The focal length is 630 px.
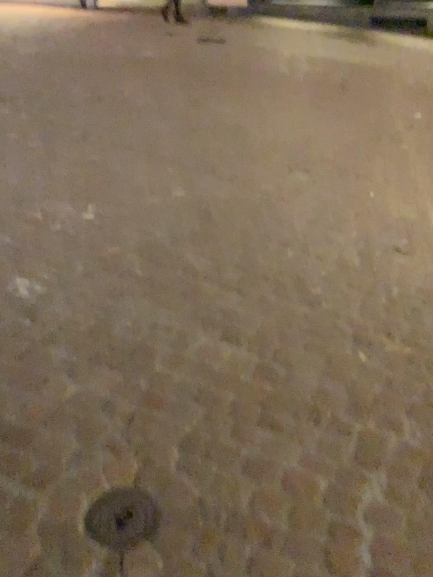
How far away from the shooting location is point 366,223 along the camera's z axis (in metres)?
3.55

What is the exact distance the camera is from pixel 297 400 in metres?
2.04

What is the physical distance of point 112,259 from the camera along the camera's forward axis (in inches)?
114

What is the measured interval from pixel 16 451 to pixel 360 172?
3.37m

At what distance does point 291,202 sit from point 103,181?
1164mm

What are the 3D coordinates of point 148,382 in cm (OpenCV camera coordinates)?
(-23, 31, 208)

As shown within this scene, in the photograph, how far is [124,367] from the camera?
214 cm

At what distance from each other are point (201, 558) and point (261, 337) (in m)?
1.03

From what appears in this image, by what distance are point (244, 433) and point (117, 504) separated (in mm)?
451

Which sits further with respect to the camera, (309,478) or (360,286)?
(360,286)

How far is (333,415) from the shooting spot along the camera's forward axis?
1.98m

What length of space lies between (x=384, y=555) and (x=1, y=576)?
901mm

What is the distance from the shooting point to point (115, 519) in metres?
1.56

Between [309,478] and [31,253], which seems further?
[31,253]

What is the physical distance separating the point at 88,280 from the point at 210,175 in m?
1.68

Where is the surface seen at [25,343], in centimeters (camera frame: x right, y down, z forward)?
(-69, 20, 224)

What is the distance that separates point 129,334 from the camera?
233cm

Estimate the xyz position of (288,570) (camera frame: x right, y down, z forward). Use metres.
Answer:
(0.17, 0.66, 1.44)

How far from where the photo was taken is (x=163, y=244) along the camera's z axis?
10.1 ft

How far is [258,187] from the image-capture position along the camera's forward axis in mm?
3987
